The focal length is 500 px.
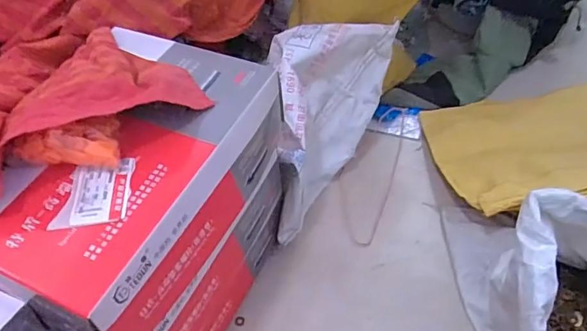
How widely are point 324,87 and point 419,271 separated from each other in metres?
0.38

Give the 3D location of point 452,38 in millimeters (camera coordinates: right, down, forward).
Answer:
(370, -297, 1158)

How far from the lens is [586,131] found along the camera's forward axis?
0.94 meters

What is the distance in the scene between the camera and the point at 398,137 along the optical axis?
1070 millimetres

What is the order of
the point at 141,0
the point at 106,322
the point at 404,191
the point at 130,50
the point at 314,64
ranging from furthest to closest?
1. the point at 404,191
2. the point at 314,64
3. the point at 141,0
4. the point at 130,50
5. the point at 106,322

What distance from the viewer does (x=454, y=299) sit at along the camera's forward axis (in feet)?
2.75

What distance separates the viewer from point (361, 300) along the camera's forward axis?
0.86 metres

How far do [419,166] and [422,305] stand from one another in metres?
0.30

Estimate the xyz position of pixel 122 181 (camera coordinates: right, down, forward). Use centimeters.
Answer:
(-19.4, 1.9, 56.5)

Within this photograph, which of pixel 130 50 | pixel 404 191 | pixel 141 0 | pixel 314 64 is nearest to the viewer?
pixel 130 50

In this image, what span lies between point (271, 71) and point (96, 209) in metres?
0.29

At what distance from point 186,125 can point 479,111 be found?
69.9 centimetres

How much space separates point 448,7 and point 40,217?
38.21 inches

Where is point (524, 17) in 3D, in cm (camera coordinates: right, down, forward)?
(49.9, -31.9, 107.1)

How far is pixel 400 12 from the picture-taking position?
0.91 metres

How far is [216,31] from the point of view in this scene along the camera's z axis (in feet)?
3.04

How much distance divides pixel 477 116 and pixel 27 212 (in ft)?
2.88

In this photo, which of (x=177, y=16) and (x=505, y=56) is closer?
(x=177, y=16)

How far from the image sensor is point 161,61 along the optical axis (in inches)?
27.58

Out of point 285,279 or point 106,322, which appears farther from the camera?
point 285,279

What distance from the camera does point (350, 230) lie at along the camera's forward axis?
94.5 centimetres

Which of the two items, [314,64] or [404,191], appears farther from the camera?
[404,191]

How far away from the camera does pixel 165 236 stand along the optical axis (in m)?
0.54
